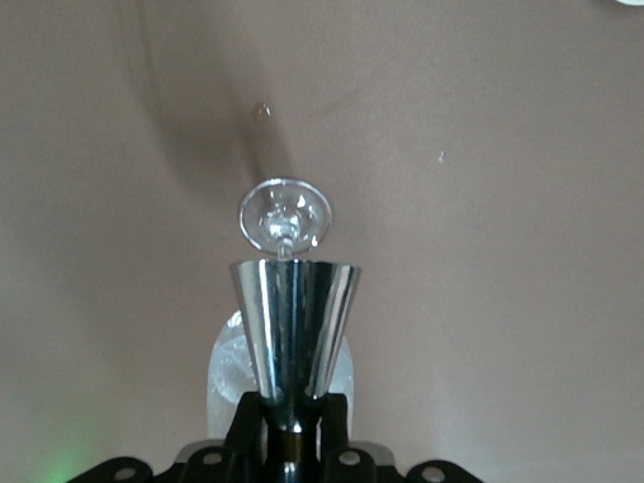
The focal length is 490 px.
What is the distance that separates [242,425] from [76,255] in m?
0.31

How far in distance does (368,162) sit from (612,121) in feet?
0.56

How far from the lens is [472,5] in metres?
0.29

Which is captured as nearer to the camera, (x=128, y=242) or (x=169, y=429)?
(x=128, y=242)

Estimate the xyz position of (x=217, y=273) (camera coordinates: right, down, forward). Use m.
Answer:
(-0.087, 0.027, 0.408)

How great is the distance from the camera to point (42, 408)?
1.706ft

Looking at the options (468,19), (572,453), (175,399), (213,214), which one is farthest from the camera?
(572,453)

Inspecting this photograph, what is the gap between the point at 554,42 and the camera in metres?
0.30

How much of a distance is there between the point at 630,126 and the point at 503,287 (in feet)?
0.53

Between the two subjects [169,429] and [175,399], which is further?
[169,429]

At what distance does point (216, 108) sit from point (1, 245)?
21.0 cm

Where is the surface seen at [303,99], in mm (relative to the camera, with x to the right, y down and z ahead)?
(-12, -91, 317)

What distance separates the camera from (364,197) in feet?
1.20

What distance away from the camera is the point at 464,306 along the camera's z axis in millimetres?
446

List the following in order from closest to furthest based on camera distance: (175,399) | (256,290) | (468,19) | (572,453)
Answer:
(256,290) < (468,19) < (175,399) < (572,453)

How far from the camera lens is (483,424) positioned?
1.904 ft

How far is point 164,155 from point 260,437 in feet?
0.79

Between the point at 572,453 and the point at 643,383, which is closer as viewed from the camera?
the point at 643,383

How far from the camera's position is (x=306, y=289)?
0.14 metres

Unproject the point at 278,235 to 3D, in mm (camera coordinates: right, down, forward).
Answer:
(-34, -5, 381)

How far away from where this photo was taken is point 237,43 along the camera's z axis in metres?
0.29

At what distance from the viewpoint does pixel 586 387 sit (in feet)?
1.77

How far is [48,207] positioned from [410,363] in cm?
35.4
